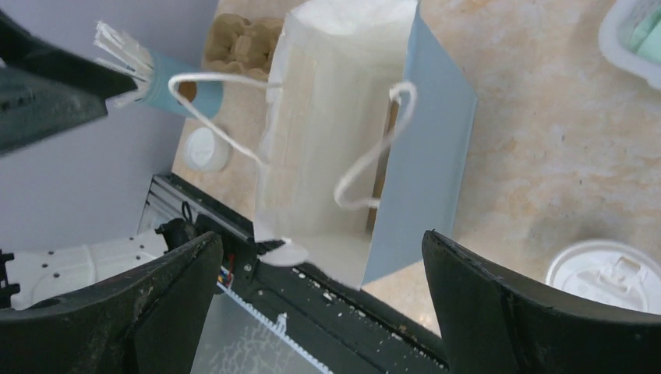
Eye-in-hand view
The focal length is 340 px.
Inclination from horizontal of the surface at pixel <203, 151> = 3°
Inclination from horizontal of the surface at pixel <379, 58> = 85°
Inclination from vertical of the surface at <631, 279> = 78°
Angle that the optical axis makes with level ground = 58°
